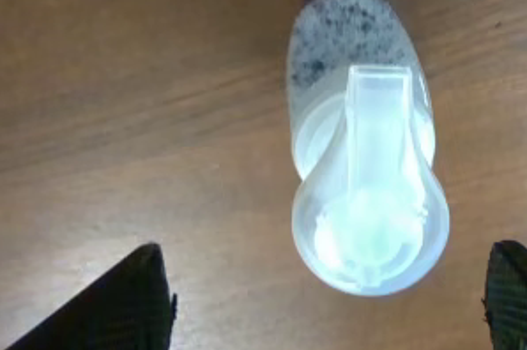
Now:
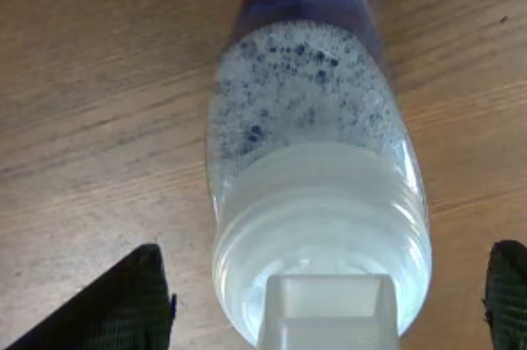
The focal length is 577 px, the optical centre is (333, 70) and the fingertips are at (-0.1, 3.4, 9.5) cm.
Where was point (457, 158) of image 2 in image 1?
[463, 140]
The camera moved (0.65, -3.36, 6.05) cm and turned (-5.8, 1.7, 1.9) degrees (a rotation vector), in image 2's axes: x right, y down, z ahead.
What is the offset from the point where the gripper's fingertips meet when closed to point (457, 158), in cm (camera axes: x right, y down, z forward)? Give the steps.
Match in image 1: (463, 140)
Lens distortion: small
Corrected for the turn = (463, 140) rotated by (5.8, -1.7, -1.9) degrees = (446, 77)
Disparity in y = 77 − 158 = -81 px
Pixels from centre = 77 − 70 = 7 px
Depth = (focal length × move down − pixels from centre × move ahead) / disparity = (577 × (-3.36) − 7 × 6.05) / (-81) = (-1938.72 − 42.35) / (-81) = -1981.07 / (-81) = 24.5 cm
Right of the camera = (x − centre x) × depth / focal length = (457 − 333) × 24.5 / 577 = 5.3 cm
Down from the camera = (y − centre y) × depth / focal length = (158 − 70) × 24.5 / 577 = 3.7 cm
Offset = (right, down, depth) − fingertips = (5.3, 3.7, 24.5) − (-0.1, 3.4, 9.5) = (5.4, 0.3, 15.0) cm
Between the fingers? no
